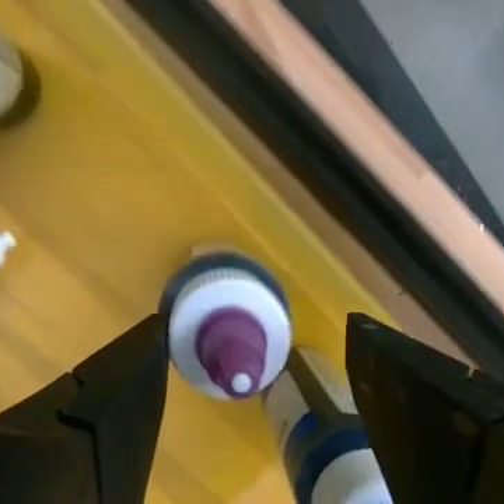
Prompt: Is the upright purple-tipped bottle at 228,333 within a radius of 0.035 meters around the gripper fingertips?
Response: Yes.

